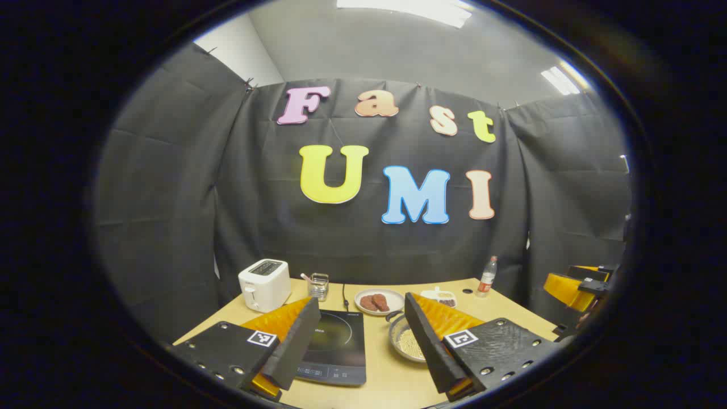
Find the depth of the surface at (368, 343).
Answer:
0.403 metres.
What is the distance between the camera and the surface at (358, 105)?
Answer:
0.895 metres.
Estimate depth: the surface at (293, 247).
Answer:
0.880 metres.
Depth reading at the surface at (383, 119)?
Answer:
0.900 metres.
the depth at the surface at (355, 141)?
Answer:
0.893 metres.
Tell me how far into the scene the surface at (351, 170) sits, measured from the camera.
Answer:
0.888 metres.
Measure how far the surface at (355, 141) and the surface at (296, 122) are from each other.
Answer:
0.376 metres.
how far away is the surface at (296, 122) from the camera in this shot
Answer:
0.881 metres.
